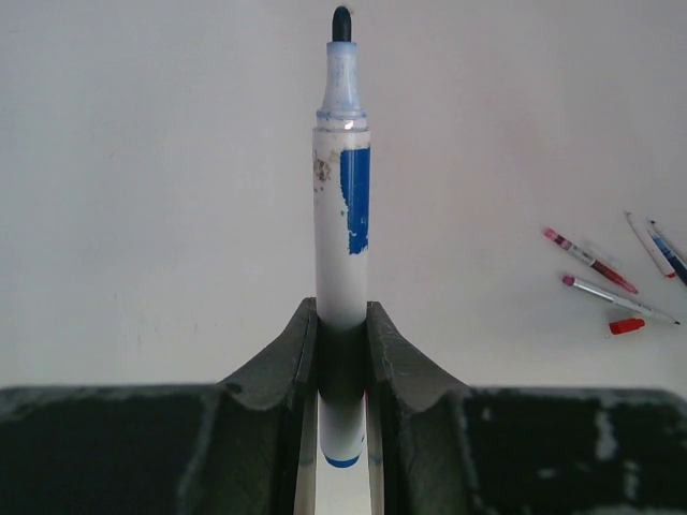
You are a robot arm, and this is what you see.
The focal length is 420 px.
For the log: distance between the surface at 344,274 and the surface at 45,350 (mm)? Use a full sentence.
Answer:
The distance from the surface at 344,274 to the surface at 45,350 is 362 mm.
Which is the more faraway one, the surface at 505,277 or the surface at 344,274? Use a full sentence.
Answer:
In terms of distance to the camera, between the surface at 505,277 and the surface at 344,274 the larger belongs to the surface at 505,277.
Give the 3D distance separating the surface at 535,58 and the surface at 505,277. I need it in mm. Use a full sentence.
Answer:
The surface at 535,58 and the surface at 505,277 sit about 302 mm from each other.
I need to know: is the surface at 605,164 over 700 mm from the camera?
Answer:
no
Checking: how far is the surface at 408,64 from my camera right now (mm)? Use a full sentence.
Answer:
The surface at 408,64 sits 498 mm from the camera.
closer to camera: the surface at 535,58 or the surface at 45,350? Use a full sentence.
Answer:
Between the surface at 535,58 and the surface at 45,350, the lens is nearest to the surface at 45,350.
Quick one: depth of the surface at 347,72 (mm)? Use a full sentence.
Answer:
Along the camera's viewing axis, the surface at 347,72 is 100 mm out.
